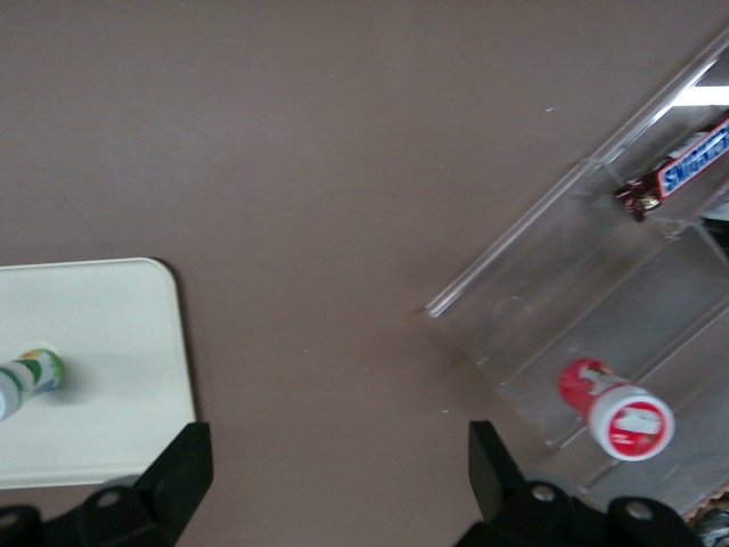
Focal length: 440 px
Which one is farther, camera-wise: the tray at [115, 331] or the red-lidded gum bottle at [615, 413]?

the tray

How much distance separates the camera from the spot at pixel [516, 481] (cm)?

10.3 centimeters

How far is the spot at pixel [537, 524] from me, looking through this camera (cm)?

8.4 centimeters

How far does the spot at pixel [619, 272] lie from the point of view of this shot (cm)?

47.6 centimeters

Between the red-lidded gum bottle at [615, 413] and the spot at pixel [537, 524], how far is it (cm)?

28.8 centimeters

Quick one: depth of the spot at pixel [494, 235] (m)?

0.472 meters

